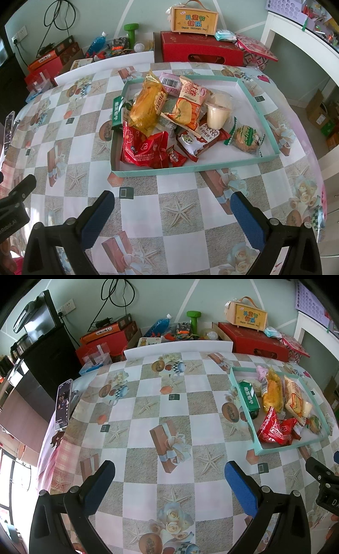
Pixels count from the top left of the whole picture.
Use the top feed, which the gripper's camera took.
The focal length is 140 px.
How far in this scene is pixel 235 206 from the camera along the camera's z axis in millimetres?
88

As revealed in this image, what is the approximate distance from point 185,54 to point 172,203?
1.595ft

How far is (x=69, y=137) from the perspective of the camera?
258mm

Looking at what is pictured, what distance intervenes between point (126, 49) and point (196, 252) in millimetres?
749

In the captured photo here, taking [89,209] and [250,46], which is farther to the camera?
[250,46]

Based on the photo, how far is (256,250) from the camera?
133mm

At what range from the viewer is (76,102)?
0.321 metres

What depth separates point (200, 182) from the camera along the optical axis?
0.207 m

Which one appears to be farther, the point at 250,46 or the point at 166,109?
the point at 250,46

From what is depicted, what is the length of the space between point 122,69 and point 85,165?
311 millimetres

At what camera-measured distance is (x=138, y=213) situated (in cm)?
18.1

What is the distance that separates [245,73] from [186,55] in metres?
0.219

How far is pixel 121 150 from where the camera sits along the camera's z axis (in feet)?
0.768

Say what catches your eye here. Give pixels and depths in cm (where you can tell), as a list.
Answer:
- red packet (144, 149): 18.6 cm
- blue bottle (96, 42): 48.7 cm
- yellow bag (147, 108): 20.6 cm
- orange chip bag (187, 104): 20.4 cm
- yellow gift case (193, 18)
- pudding cup (217, 115): 20.5 cm

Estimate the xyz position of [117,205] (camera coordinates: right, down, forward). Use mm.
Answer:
(-81, 104, 187)

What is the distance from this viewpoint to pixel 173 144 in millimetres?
231

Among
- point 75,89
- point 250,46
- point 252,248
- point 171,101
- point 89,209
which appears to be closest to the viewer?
point 89,209

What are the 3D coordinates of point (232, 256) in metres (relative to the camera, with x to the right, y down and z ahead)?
(0.096, 0.177, 0.135)
